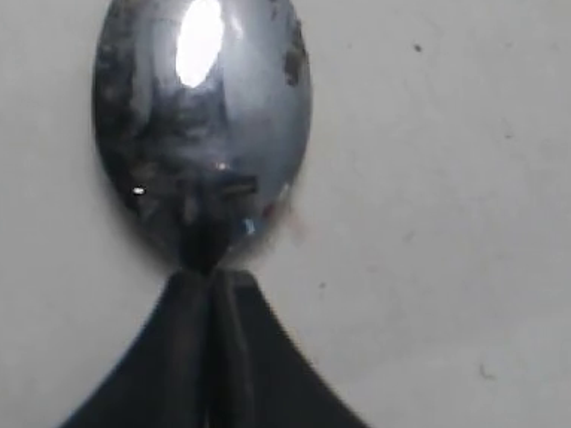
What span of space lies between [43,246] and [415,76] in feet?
0.275

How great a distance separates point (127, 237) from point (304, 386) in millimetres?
72

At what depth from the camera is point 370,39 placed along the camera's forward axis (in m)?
0.153

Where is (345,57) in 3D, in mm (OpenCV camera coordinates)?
(13, -33, 152)

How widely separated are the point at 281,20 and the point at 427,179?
1.77 inches

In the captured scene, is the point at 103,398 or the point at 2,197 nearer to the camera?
the point at 103,398

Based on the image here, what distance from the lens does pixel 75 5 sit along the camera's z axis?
14.5 centimetres

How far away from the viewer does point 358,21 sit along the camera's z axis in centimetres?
15.2

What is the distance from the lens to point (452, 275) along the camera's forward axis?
0.157 meters

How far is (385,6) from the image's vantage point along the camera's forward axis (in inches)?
6.01

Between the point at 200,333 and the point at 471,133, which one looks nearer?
the point at 200,333

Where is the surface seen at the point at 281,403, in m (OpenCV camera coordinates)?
(-0.001, 0.020, 0.082)

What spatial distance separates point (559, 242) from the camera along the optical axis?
6.26 inches

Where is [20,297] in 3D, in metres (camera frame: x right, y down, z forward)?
(-0.053, 0.017, 0.147)

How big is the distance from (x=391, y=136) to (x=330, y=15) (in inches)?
1.11

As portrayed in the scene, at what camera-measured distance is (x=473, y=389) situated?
15.8cm

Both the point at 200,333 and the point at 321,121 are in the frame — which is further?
the point at 321,121

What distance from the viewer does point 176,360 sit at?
0.293 ft

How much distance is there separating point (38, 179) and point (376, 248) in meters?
0.070

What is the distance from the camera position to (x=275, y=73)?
5.46 inches

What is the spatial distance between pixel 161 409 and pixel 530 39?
0.378 feet
